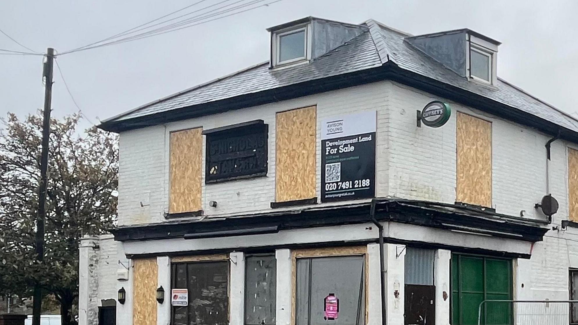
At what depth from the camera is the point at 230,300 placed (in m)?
18.5

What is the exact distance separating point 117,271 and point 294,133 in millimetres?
5973

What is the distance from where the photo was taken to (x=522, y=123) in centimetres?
2015

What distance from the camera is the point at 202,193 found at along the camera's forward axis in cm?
1955

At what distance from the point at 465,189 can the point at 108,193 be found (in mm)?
15868

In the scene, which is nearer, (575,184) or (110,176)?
(575,184)

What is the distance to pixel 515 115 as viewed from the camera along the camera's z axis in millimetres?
19619

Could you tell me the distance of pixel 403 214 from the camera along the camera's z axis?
16.3 meters

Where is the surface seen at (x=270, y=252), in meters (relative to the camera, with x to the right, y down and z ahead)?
(-0.38, 1.85, 18.08)

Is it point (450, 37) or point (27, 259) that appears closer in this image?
point (450, 37)

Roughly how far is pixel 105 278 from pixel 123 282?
3.86 ft

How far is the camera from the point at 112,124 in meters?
21.3

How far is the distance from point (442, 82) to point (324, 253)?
409 cm

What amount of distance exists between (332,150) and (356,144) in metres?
0.59

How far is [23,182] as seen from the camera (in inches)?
1232

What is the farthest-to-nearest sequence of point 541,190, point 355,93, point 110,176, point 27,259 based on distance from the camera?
point 110,176 → point 27,259 → point 541,190 → point 355,93

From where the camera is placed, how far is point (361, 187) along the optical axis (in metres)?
16.8

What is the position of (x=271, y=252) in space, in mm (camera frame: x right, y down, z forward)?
(-359, 1840, 18066)

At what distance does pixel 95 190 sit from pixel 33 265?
6.05 meters

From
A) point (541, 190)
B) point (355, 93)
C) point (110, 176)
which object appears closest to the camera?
point (355, 93)

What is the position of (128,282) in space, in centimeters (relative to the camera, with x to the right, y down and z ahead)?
(-371, 278, 2046)

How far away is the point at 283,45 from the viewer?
20.3 meters

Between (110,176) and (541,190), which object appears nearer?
(541,190)
